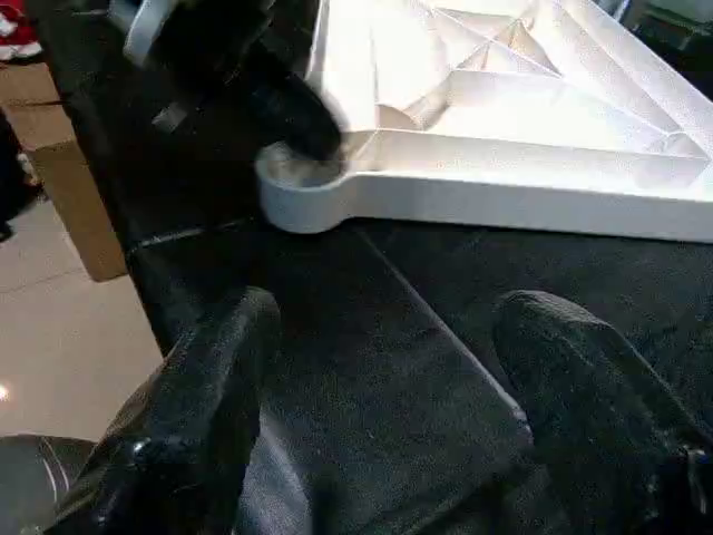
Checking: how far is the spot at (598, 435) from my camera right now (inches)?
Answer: about 2.6 inches
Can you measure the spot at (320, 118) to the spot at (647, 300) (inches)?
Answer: about 8.2 inches
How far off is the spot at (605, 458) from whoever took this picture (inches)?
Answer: about 2.6 inches
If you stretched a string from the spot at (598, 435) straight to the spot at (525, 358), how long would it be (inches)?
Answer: about 0.9 inches
